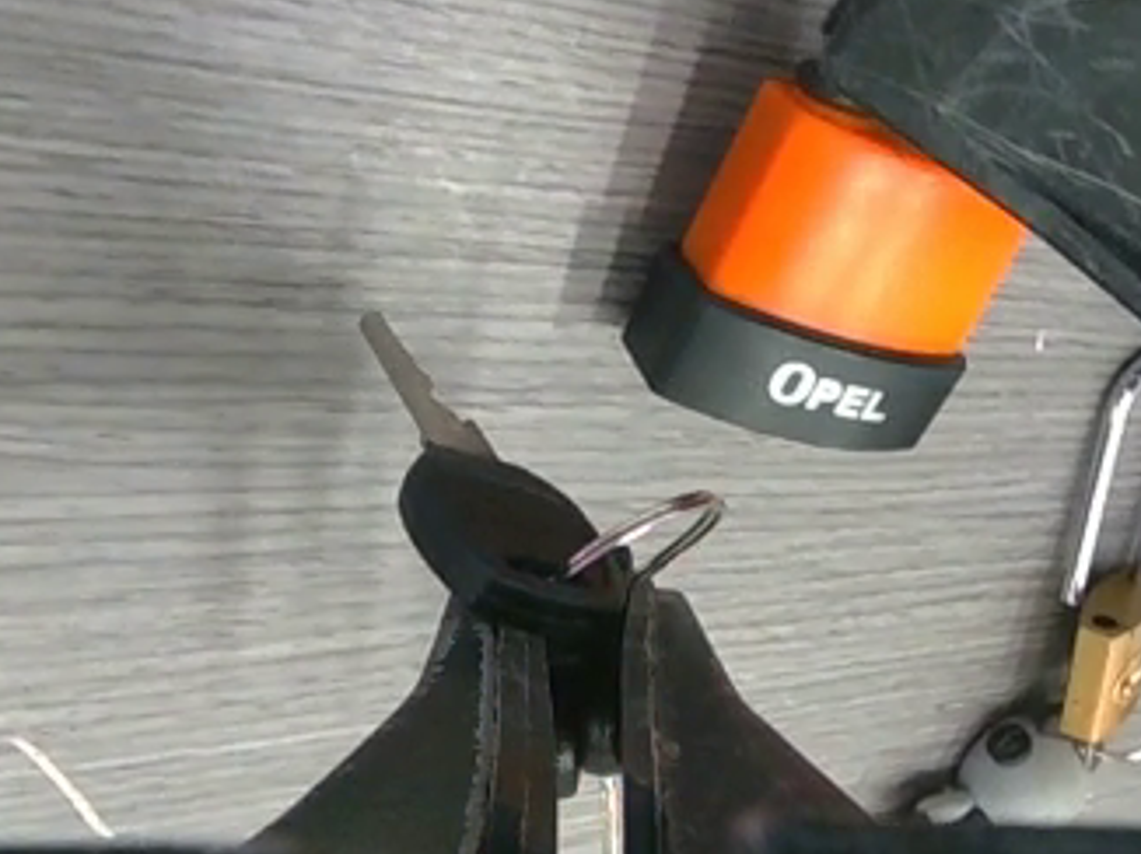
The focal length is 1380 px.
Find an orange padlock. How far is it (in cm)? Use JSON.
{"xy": [834, 274], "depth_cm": 16.9}
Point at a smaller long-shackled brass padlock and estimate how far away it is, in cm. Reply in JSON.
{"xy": [1114, 645], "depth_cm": 26.5}
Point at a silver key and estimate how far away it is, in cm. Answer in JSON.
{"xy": [383, 348], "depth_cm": 16.9}
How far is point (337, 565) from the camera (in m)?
0.187
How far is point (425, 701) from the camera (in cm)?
10.4
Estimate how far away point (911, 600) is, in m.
0.255
